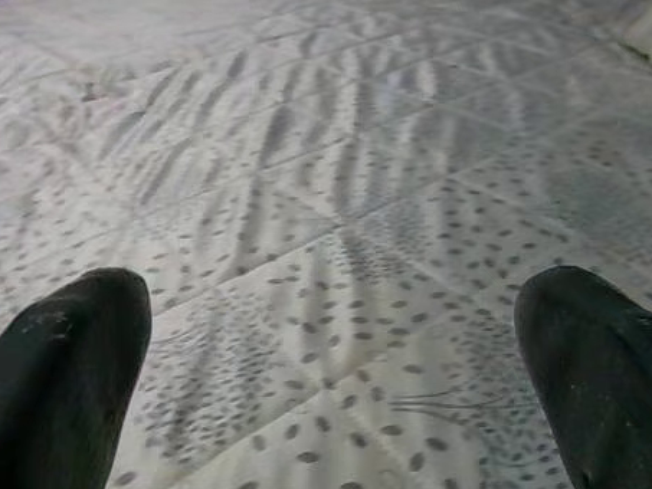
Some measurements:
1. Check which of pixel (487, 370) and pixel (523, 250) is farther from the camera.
pixel (523, 250)
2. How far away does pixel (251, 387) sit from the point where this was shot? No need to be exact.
0.27 meters
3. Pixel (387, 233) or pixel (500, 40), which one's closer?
pixel (387, 233)
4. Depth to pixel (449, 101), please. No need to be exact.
0.53 meters
